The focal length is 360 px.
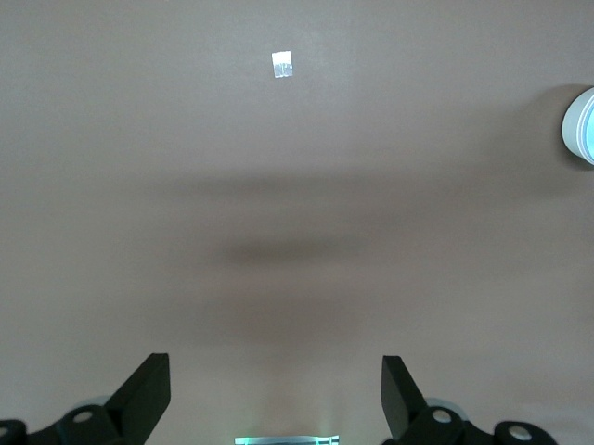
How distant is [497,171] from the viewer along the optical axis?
0.530 m

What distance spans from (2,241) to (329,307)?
1.688 feet

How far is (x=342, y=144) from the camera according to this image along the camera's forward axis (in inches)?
20.04

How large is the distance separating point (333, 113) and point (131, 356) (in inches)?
20.61

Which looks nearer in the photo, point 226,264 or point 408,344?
point 226,264

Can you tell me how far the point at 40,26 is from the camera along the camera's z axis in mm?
450

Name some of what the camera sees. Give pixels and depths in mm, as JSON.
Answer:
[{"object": "small white square marker", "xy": [283, 65], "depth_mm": 471}]

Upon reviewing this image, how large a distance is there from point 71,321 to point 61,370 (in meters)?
0.107

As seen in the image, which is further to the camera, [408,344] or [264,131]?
[408,344]

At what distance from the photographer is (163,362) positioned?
0.146m

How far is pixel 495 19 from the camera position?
1.513 feet

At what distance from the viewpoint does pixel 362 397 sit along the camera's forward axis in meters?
0.663

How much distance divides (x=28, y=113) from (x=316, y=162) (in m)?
0.396

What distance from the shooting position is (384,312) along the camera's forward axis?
1.977 feet

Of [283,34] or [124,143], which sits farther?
[124,143]

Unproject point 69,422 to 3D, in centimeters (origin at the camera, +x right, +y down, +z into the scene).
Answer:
(-6.6, 5.6, 10.1)

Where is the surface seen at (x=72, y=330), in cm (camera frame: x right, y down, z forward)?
(-38.0, 17.4, 59.6)

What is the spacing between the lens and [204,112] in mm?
488
